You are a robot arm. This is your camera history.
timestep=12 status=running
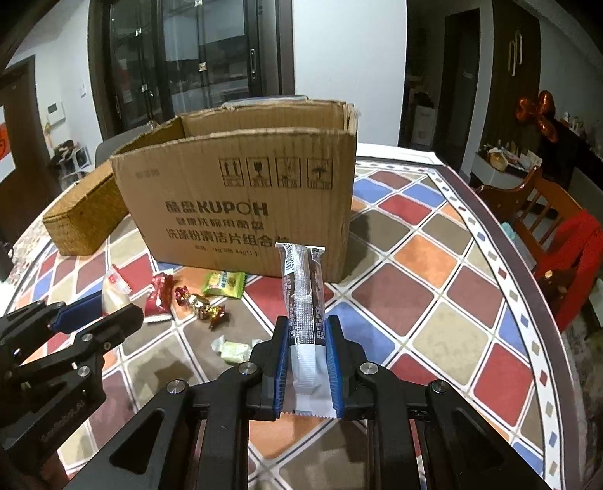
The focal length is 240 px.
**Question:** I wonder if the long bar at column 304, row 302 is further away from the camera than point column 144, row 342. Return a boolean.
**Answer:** false

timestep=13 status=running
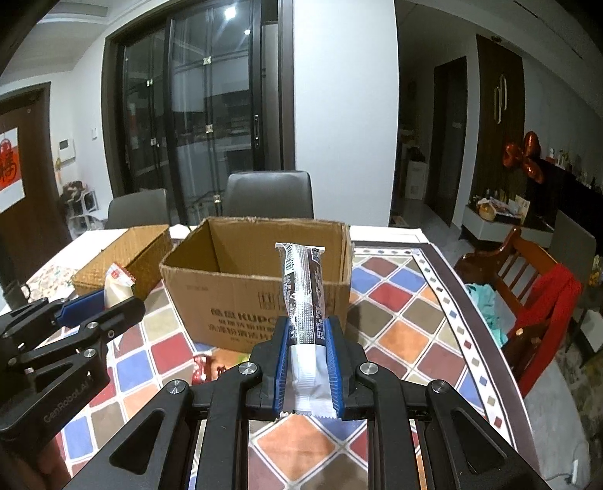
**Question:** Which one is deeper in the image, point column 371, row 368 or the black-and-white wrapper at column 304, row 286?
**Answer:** Looks like the black-and-white wrapper at column 304, row 286.

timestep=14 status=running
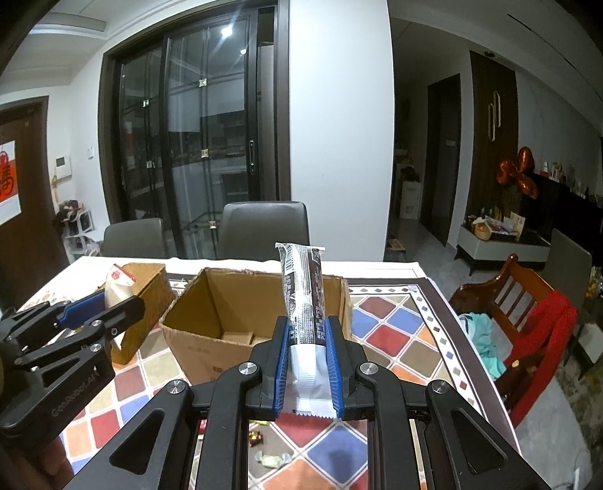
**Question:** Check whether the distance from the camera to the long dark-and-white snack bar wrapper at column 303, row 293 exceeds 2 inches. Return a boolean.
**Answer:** true

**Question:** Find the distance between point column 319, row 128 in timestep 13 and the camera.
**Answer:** 49.6 inches or so.

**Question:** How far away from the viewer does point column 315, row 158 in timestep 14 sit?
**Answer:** About 51.6 inches.

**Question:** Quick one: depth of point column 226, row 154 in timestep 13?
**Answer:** The camera is 58.9 inches from point column 226, row 154 in timestep 13.

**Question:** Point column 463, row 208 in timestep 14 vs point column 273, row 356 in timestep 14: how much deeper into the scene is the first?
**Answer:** Roughly 79.0 inches.

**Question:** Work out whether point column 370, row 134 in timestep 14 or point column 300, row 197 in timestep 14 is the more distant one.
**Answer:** Point column 300, row 197 in timestep 14, by depth.

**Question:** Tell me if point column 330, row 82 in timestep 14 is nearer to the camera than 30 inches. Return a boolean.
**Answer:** false

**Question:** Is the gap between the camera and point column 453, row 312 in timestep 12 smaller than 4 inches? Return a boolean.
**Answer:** false

